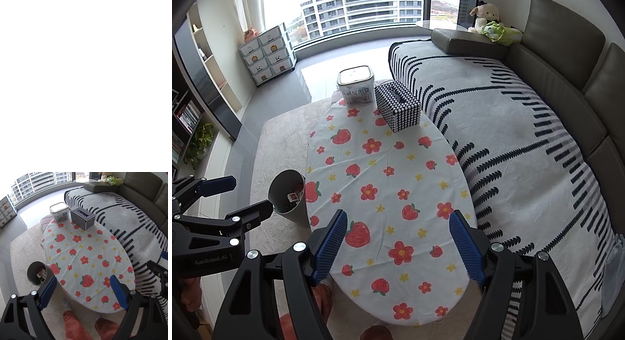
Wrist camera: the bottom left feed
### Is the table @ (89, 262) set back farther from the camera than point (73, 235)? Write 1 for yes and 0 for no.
0

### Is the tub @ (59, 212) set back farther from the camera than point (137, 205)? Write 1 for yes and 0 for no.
0

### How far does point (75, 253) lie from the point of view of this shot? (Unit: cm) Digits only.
54.1

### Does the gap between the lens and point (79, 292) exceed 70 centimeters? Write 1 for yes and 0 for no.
0

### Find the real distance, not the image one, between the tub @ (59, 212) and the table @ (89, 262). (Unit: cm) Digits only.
44.5

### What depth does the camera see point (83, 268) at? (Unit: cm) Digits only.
50.3

